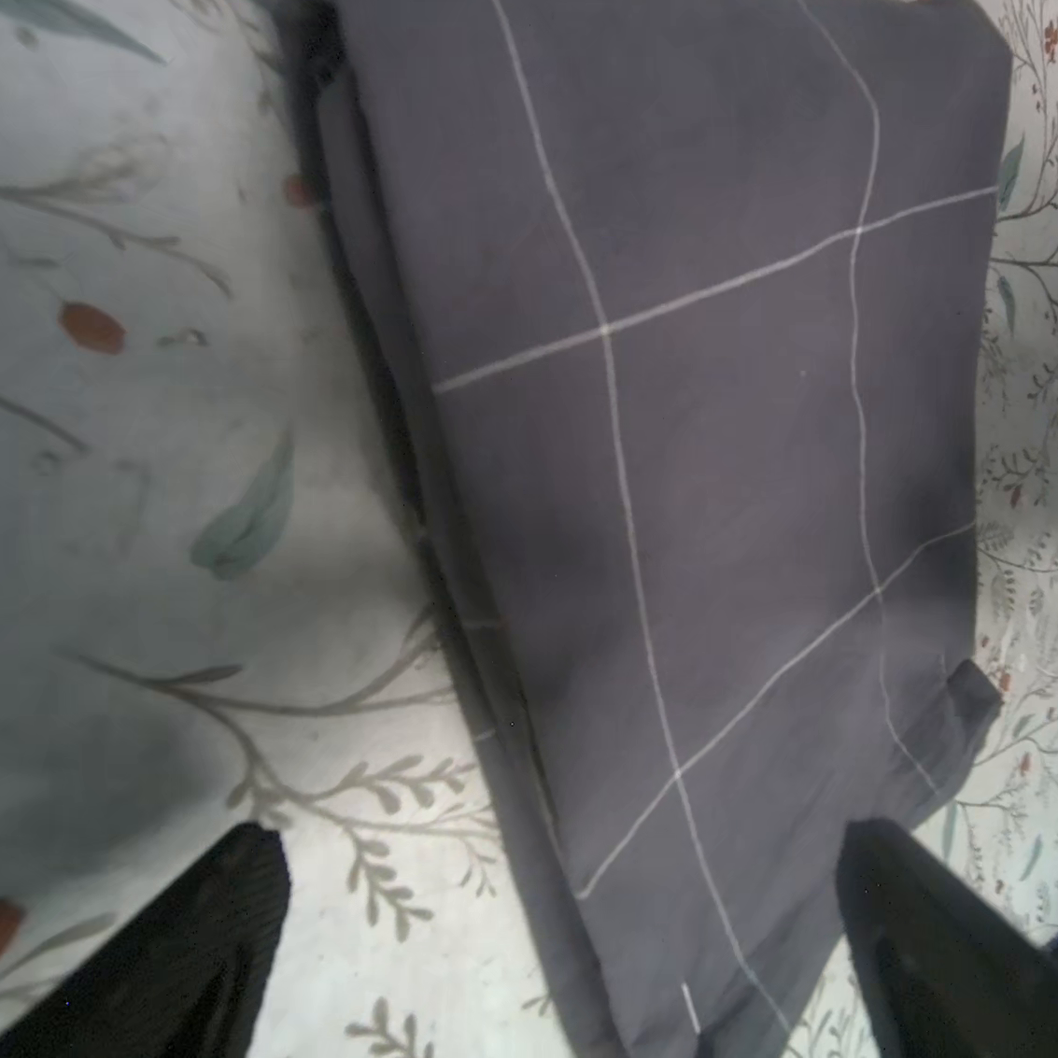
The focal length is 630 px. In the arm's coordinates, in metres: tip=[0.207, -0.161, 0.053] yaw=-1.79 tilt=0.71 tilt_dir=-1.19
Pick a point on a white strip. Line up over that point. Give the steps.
White strip: pixel (529, 355)
Going straight down, the gripper lands at: (444, 748)
Gap right in the picture ≈ 0.006 m
Gap up in the picture ≈ 0.071 m
Picture right, in the arm's axes = (cos(yaw), sin(yaw)) = (cos(-1.79), sin(-1.79)) = (-0.217, -0.976)
Picture up, in the arm's axes = (-sin(yaw), cos(yaw)) = (0.976, -0.217)
Move = gap right × picture right + gap up × picture up = 0.006 × (-0.217, -0.976) + 0.071 × (0.976, -0.217) = (0.068, -0.021) m
Goal = tip + move = (0.207, -0.161) + (0.068, -0.021) = (0.275, -0.182) m
Distance to move = √(0.068² + (-0.021)²) = 0.071 m
Lined up before moving (within 0.02 m)? 0.071 ≥ 0.02, so no
